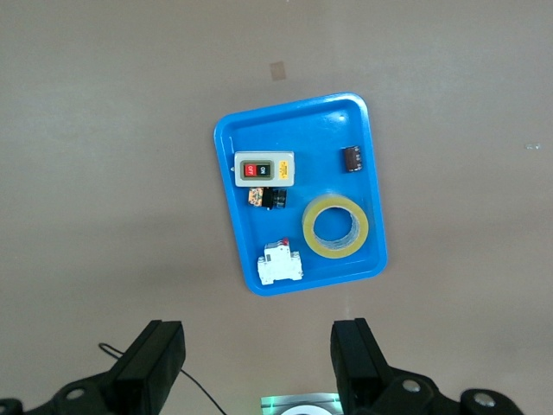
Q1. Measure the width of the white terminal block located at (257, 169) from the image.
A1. About 5.7cm

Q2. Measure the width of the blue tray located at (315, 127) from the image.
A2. About 26.3cm

